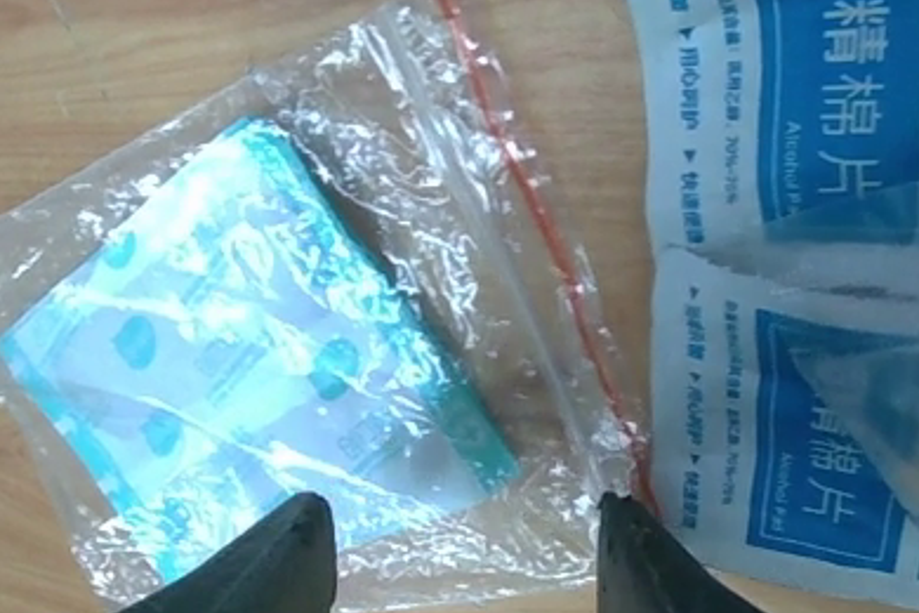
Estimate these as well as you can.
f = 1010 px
### Order the white packet at column 875, row 3 and the bagged pack at column 279, row 314 by distance to the camera: which is closest?
the white packet

### Estimate the bagged pack at column 279, row 314's real width, not how big it looks in the image. Answer in centimeters.
9.0 cm

### Straight-line distance, the white packet at column 875, row 3 to the bagged pack at column 279, row 314? Answer in centimeters.
9.4 cm

